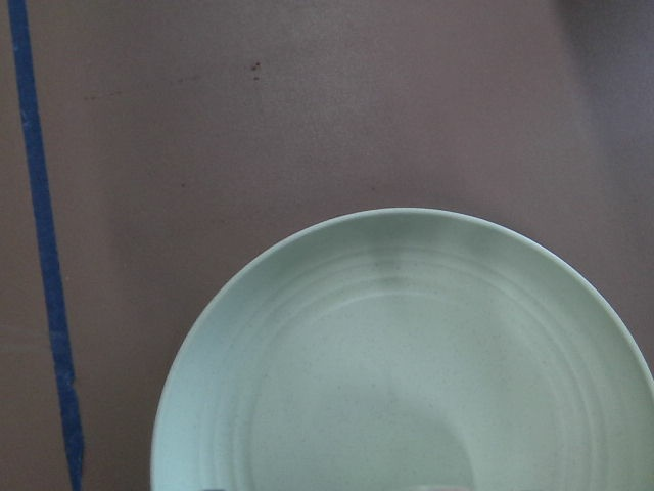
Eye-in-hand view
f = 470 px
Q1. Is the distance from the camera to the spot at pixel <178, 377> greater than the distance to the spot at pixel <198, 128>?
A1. No

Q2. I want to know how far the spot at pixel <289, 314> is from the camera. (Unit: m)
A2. ~0.233m

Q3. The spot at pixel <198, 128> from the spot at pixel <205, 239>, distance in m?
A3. ~0.061m

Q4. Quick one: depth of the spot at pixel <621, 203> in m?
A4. ~0.247m

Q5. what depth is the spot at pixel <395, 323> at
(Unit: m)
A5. ~0.238m

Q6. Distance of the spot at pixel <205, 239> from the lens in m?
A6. ~0.250m

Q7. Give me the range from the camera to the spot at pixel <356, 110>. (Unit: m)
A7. ~0.256m

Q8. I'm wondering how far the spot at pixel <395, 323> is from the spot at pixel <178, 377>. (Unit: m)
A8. ~0.107m

